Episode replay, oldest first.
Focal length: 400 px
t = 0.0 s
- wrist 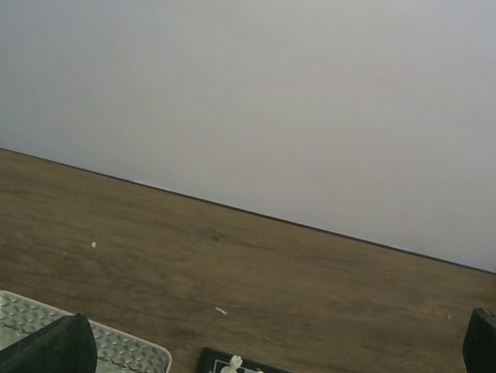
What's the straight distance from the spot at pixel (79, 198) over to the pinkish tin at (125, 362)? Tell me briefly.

Best guess: 28.1 cm.

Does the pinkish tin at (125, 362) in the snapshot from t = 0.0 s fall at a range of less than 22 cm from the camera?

no

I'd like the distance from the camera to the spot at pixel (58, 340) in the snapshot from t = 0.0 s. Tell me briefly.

About 8.3 cm.

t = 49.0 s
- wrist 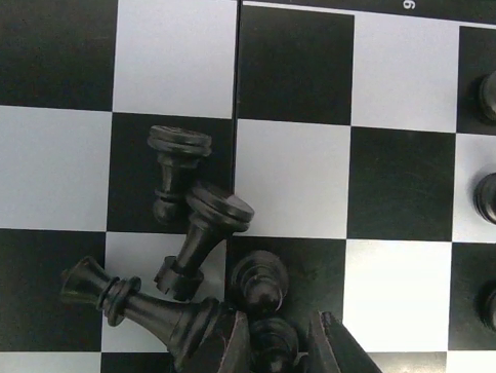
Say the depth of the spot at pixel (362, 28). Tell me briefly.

Approximately 11.2 cm.

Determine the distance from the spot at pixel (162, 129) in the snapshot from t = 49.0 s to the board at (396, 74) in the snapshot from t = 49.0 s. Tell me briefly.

Close to 6.7 cm.

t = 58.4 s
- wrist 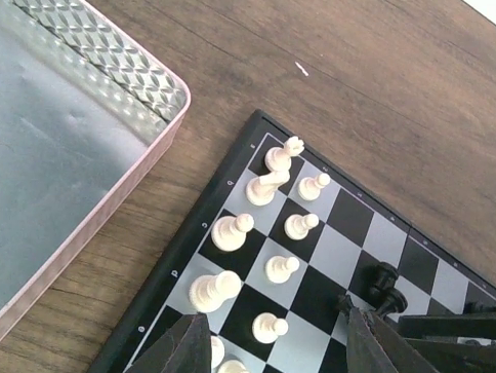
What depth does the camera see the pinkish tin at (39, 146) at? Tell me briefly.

Roughly 22.8 cm from the viewpoint.

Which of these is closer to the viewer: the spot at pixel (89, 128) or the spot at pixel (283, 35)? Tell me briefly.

The spot at pixel (89, 128) is nearer.

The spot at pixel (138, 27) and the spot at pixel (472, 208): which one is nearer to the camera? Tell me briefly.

I'd say the spot at pixel (138, 27).

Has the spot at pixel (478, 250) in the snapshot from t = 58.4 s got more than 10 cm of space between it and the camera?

yes

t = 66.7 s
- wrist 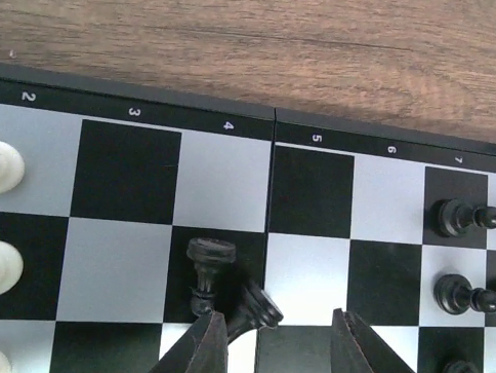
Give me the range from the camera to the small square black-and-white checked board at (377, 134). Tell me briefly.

It's 15.5 cm away.

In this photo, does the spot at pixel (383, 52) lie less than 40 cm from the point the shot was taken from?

yes

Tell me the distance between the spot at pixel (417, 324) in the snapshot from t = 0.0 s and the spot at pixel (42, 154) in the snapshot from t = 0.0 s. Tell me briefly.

About 65.9 cm.

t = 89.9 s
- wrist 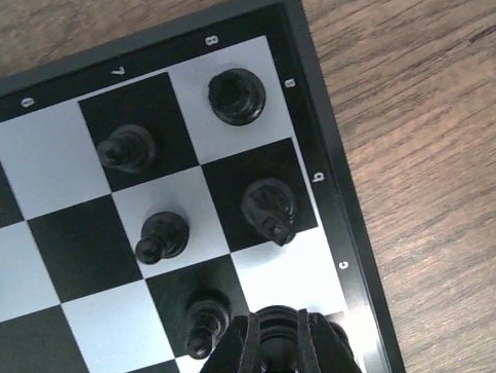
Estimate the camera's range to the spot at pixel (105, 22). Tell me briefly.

Somewhere near 14.6 cm.

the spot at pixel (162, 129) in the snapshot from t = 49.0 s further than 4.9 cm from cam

yes

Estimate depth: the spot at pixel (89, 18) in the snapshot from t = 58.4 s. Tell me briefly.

About 22.2 cm from the camera.

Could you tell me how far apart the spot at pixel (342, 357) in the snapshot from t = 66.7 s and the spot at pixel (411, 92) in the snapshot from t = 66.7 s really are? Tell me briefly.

That's roughly 13.6 cm.

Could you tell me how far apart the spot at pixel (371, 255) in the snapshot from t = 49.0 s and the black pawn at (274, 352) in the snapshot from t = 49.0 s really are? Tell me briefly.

Approximately 5.0 cm.

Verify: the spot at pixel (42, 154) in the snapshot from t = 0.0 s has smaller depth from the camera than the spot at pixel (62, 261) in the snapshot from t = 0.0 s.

no

